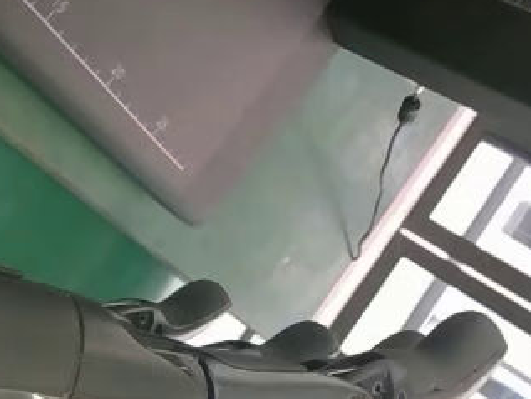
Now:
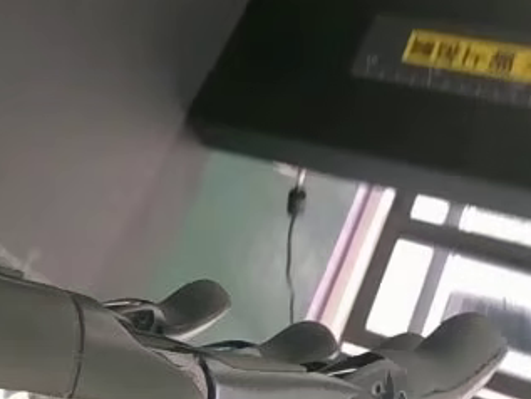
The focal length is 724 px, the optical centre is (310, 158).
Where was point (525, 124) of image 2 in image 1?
out of view
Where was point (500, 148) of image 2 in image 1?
out of view
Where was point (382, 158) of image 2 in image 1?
[515, 99]
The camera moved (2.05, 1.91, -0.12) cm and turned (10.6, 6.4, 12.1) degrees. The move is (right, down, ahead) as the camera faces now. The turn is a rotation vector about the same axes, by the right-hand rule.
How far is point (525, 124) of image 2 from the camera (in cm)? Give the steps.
Same point in image 1: out of view, so can't triangulate
Depth ≈ 32.2 cm
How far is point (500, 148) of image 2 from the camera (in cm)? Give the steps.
Same point in image 1: out of view, so can't triangulate
Depth ≈ 31.9 cm
